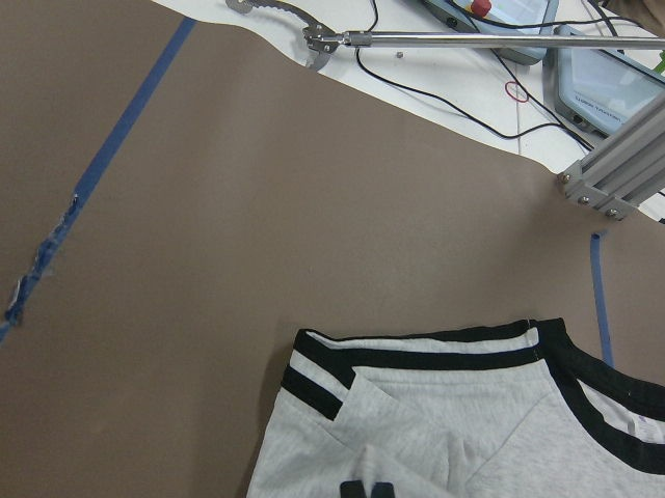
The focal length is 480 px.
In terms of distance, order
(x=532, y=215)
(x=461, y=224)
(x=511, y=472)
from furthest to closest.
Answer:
(x=532, y=215)
(x=461, y=224)
(x=511, y=472)

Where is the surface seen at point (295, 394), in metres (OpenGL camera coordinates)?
(-0.022, -0.082, -0.278)

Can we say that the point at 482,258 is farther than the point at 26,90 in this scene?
Yes

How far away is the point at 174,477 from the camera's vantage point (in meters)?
0.24

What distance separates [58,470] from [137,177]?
17.6cm

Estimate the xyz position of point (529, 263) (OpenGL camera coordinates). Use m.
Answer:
(0.163, -0.009, -0.402)

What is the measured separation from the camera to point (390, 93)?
2.037 ft

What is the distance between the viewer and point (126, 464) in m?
0.24

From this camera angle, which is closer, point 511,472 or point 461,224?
point 511,472

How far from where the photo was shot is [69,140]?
312 millimetres

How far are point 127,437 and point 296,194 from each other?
0.629ft

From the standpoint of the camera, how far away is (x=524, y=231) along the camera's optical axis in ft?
1.37

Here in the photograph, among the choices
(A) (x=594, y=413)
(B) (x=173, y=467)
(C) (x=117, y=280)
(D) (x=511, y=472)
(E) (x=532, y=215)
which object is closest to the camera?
(B) (x=173, y=467)

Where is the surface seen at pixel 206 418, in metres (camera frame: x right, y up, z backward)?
(-0.068, -0.090, -0.261)

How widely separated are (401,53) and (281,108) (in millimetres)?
346

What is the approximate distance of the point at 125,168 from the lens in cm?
31.6

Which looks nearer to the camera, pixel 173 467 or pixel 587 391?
pixel 173 467

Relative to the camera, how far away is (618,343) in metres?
0.39

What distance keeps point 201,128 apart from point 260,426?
8.41 inches

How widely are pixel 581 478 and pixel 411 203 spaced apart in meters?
0.23

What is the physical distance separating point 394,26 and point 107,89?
0.48 metres

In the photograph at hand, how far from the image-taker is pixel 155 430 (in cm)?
25.0

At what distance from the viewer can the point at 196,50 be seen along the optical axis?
0.39 m
